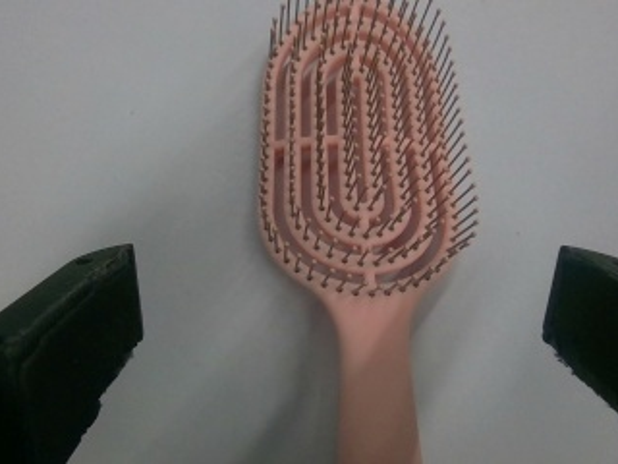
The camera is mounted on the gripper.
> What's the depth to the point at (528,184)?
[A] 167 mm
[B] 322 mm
A
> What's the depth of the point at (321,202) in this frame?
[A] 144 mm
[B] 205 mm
A
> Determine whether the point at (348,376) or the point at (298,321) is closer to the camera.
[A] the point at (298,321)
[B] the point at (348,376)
B
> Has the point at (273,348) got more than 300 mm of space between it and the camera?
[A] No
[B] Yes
A
